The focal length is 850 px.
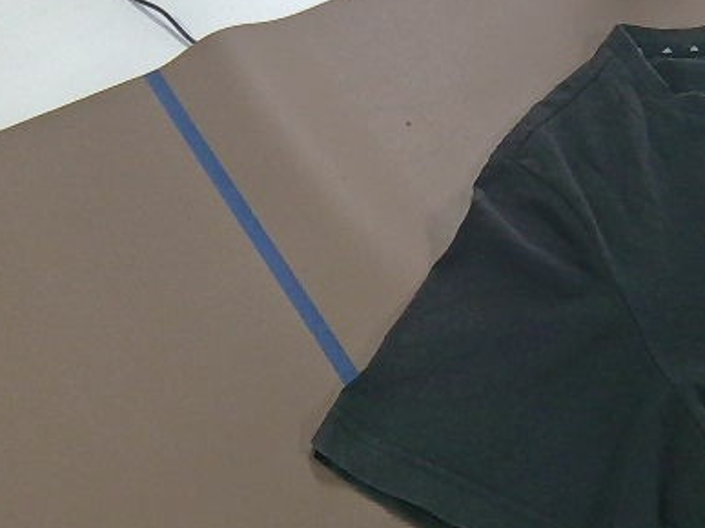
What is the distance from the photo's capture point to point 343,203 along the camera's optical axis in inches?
20.14

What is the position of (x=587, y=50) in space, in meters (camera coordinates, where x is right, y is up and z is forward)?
(0.161, 0.148, 0.574)

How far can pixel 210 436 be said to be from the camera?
1.449ft

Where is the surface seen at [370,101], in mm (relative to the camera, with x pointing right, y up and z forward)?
(12, 105, 550)

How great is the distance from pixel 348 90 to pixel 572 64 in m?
0.154

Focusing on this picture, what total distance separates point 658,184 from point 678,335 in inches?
4.10

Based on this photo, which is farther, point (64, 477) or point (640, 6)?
point (640, 6)

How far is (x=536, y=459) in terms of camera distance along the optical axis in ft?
1.413

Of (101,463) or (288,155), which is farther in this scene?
(288,155)

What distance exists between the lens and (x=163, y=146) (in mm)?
530

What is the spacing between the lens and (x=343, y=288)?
0.483m

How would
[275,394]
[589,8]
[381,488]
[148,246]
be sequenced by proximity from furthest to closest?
[589,8]
[148,246]
[275,394]
[381,488]

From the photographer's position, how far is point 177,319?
47.4cm

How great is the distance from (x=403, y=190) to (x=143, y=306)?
16.5 centimetres

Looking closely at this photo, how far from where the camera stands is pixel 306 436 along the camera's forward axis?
0.441 meters

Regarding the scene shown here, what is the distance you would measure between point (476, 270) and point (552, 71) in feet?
0.551

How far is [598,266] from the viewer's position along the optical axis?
1.592ft

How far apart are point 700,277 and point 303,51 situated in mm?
292

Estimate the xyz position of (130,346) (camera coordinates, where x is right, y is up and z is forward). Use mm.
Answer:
(-118, -44, 467)

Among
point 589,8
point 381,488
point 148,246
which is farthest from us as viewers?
point 589,8

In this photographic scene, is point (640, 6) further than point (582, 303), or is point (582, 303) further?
point (640, 6)

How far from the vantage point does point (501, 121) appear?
1.784ft

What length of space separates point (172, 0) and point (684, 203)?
0.460 metres
